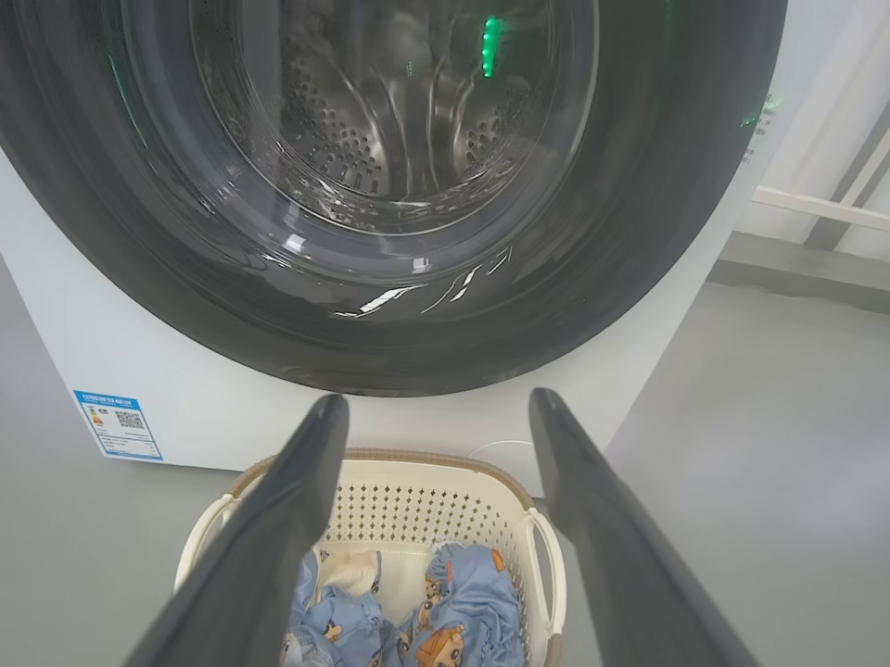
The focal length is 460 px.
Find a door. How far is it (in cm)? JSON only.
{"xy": [601, 277], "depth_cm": 31.9}
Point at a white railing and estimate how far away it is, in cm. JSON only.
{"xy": [878, 223], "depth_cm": 114.5}
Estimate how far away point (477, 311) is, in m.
0.35
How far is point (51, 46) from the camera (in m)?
0.25
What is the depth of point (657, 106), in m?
0.26
